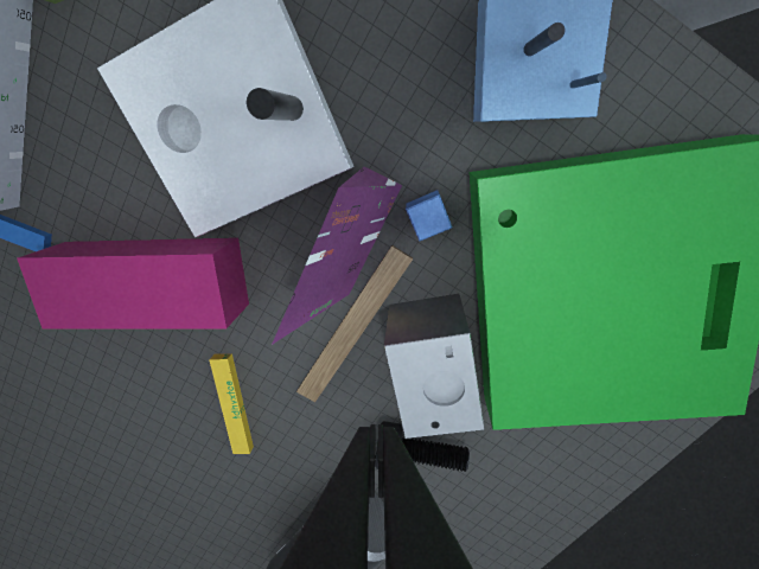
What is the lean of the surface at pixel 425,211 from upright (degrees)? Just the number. 90
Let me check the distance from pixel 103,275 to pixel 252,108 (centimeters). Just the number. 16.7
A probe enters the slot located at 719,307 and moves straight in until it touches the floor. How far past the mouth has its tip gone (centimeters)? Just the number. 1.7
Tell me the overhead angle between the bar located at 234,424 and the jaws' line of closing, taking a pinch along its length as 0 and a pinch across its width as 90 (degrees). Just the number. 85
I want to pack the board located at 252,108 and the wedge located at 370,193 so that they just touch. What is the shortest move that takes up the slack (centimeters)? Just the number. 0.6
